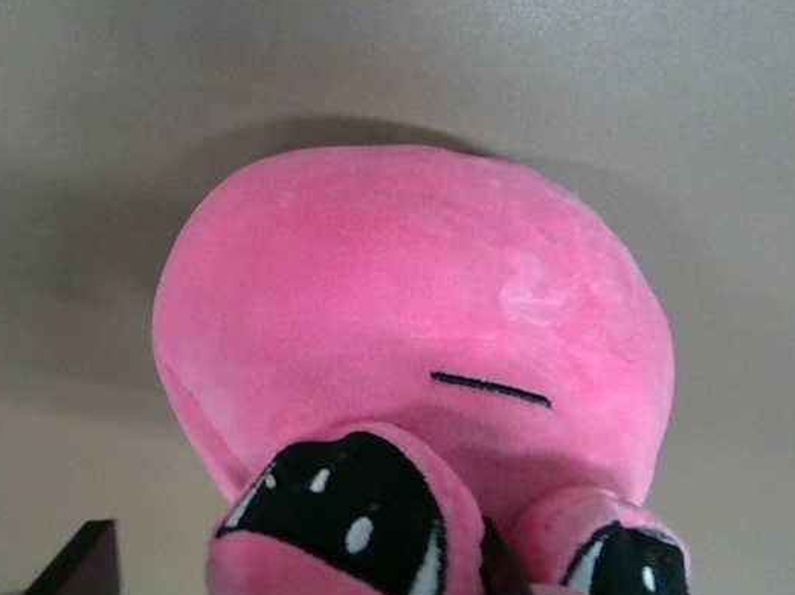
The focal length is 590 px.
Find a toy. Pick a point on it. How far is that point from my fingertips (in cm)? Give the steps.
Where the fingertips would meet: pixel (289, 528), depth ≈ 16.4 cm
Toy: pixel (411, 345), depth ≈ 17.2 cm
Forward = object depth − fingertip depth = 17.2 − 16.4 = 0.8 cm
Right of the fingertips ≈ 3.5 cm
Down from the fingertips ≈ -5.0 cm
Straight-line distance = √(forward² + right² + down²) = √(0.8² + 3.5² + (-5.0)²) = 6.2 cm
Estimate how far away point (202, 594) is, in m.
0.40
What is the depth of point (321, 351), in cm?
17.4
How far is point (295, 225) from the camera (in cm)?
18.7
